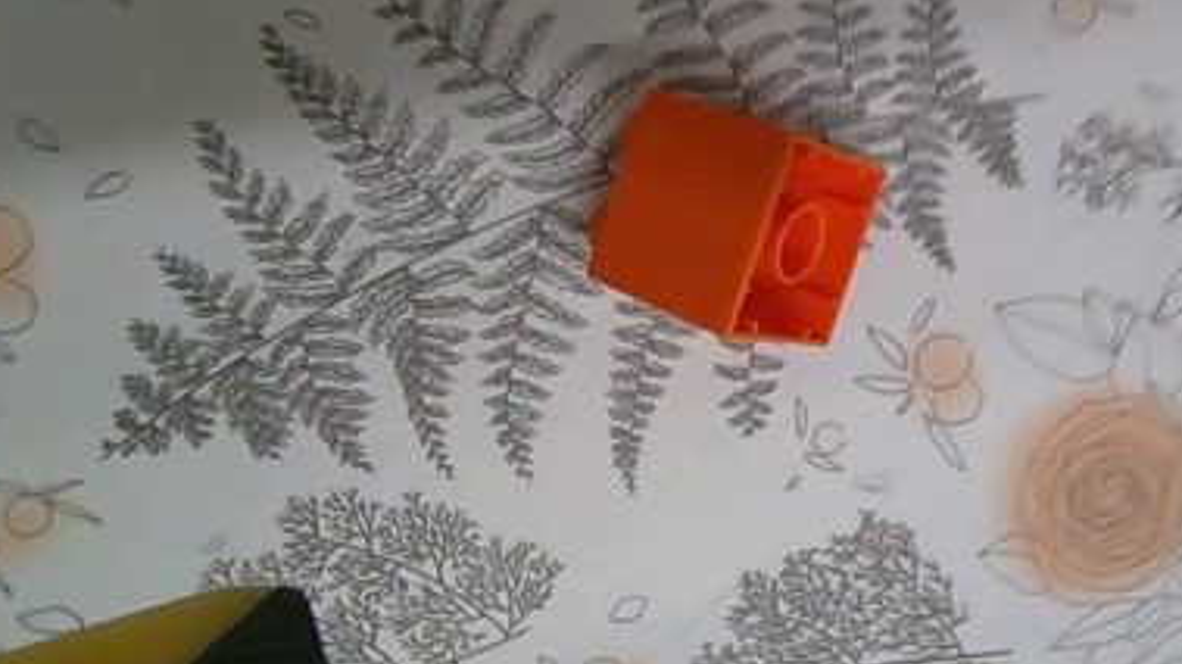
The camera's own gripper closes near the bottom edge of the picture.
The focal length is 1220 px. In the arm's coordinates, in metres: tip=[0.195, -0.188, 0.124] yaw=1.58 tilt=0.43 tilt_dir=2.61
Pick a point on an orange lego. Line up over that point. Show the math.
Orange lego: pixel (737, 219)
Spot straight below the gripper: (629, 343)
Offset right in the picture ≈ 0.013 m
Offset up in the picture ≈ 0.024 m
Picture right, in the arm's axes = (cos(yaw), sin(yaw)) = (cos(1.58), sin(1.58)) = (-0.009, 1.000)
Picture up, in the arm's axes = (-sin(yaw), cos(yaw)) = (-1.000, -0.009)
Move = offset right · picture right + offset up · picture up = 0.013 · (-0.009, 1.000) + 0.024 · (-1.000, -0.009) = (-0.024, 0.013) m
Target = tip + move = (0.195, -0.188) + (-0.024, 0.013) = (0.171, -0.175) m
Distance to move = √((-0.024)² + 0.013²) = 0.027 m
Lined up before the move (within 0.02 m)? 0.027 ≥ 0.02, so no
